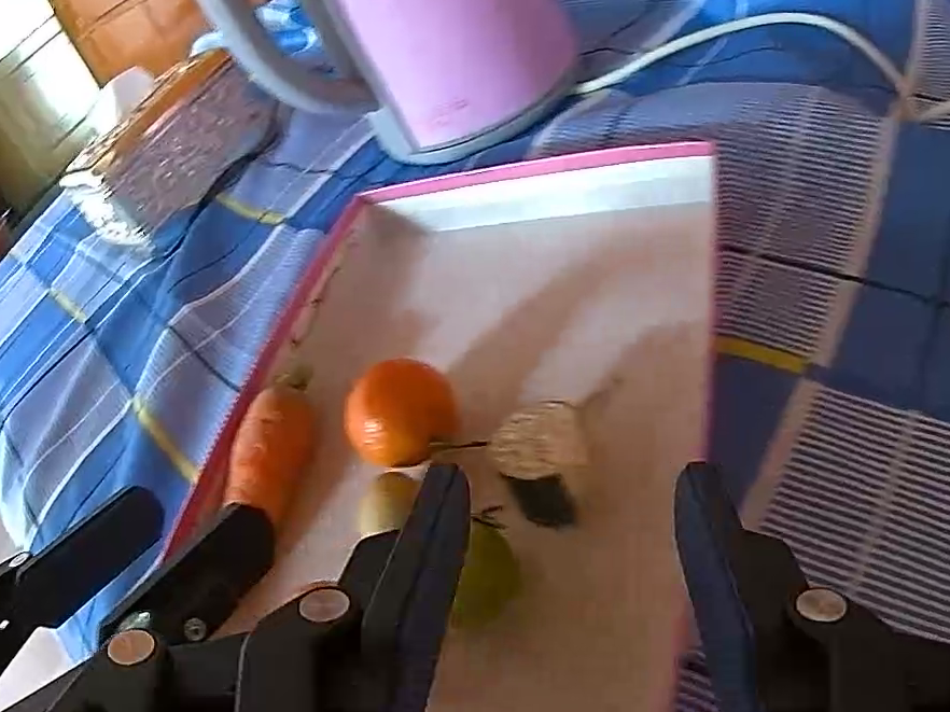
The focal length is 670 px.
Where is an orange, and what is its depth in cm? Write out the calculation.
Position in the image: (402, 407)
Edges: (383, 361), (414, 464)
Size in the image = sqrt((414 - 383)**2 + (464 - 361)**2) = 108 px
True size ~ 3.6 cm
Distance from the camera = focal length * true size / size in the image = 670 * 3.6 / 108 = 22.3 cm
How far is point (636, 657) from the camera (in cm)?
16.4
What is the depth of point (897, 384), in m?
0.204
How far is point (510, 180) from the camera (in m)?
0.301
